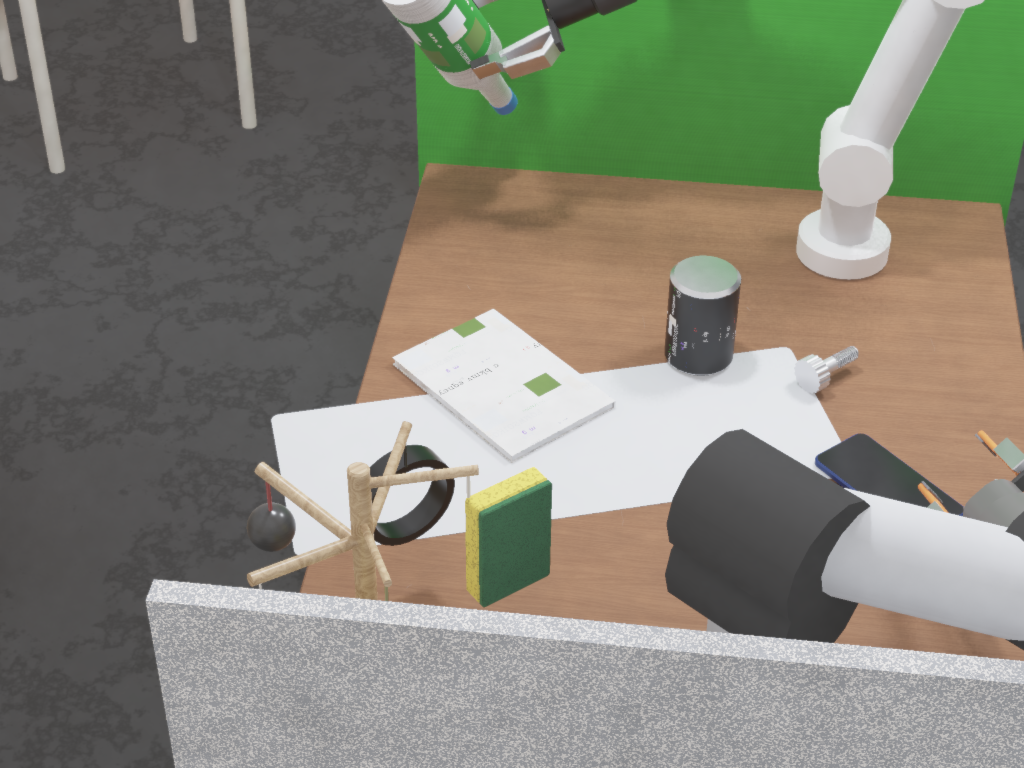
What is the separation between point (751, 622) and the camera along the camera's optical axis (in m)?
1.400

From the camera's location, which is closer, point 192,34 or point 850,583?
point 850,583

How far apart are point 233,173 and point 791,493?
7.263 feet

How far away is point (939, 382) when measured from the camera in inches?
75.44

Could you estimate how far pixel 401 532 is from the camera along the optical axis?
5.323 feet

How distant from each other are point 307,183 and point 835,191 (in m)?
1.569

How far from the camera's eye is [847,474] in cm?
178.9

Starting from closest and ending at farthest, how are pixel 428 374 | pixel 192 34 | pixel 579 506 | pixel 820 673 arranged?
pixel 820 673
pixel 579 506
pixel 428 374
pixel 192 34

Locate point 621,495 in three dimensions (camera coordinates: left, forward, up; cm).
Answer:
(-10.8, 177.6, -11.0)

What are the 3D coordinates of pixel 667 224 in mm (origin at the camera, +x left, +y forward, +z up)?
(-185, 2143, 190)

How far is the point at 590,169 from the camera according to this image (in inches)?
87.48

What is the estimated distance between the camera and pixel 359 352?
2.975m

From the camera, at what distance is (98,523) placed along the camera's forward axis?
8.721ft

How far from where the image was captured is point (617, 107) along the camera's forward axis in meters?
2.162

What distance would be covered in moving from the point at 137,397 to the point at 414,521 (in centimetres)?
135.4

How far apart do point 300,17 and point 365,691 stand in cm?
283.1

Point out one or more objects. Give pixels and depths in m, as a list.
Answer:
- bolt (820, 369): 1.878 m
- bottle (455, 44): 1.938 m
